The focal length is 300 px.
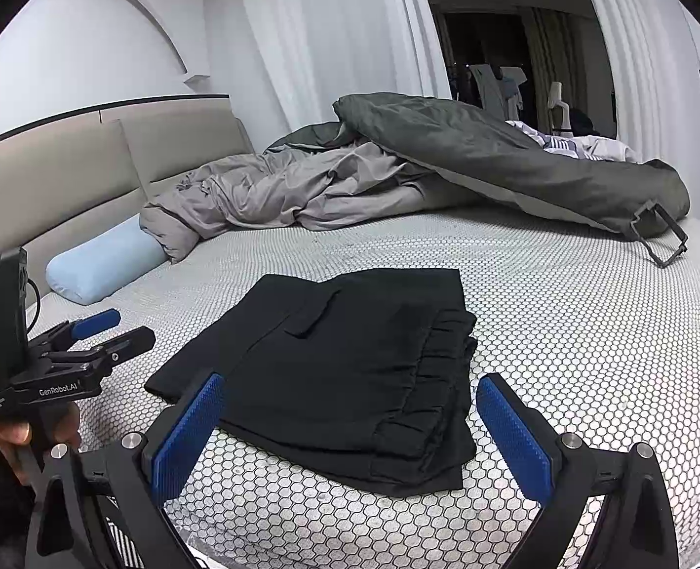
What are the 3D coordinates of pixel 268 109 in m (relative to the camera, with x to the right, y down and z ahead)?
(-0.584, -1.266, 1.837)

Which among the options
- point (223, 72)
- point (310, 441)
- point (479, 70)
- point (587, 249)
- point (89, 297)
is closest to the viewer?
point (310, 441)

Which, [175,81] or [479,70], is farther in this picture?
[479,70]

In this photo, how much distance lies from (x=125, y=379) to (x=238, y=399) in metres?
0.219

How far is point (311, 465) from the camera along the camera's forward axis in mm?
191

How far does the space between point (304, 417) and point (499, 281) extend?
1.100ft

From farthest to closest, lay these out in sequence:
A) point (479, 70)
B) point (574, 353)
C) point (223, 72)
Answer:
point (479, 70)
point (223, 72)
point (574, 353)

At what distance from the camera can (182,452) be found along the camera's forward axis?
69mm

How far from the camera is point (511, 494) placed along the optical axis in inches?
5.91

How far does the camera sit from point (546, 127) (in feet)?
7.876

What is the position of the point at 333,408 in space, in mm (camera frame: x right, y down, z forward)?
(-13, 98, 221)

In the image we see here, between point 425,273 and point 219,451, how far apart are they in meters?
0.325

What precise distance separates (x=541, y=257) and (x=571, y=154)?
0.748m

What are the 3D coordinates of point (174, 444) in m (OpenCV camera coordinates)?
(-0.050, 0.046, 0.066)

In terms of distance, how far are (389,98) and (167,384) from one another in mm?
1024

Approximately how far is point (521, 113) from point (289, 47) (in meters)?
2.482

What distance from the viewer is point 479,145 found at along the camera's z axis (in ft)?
1.838

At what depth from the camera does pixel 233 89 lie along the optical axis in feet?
5.728

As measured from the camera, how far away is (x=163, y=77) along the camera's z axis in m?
1.263

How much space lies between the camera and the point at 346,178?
0.768m

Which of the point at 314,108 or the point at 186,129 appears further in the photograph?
the point at 314,108

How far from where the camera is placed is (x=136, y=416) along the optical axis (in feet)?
0.830

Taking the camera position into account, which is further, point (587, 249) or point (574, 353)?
point (587, 249)
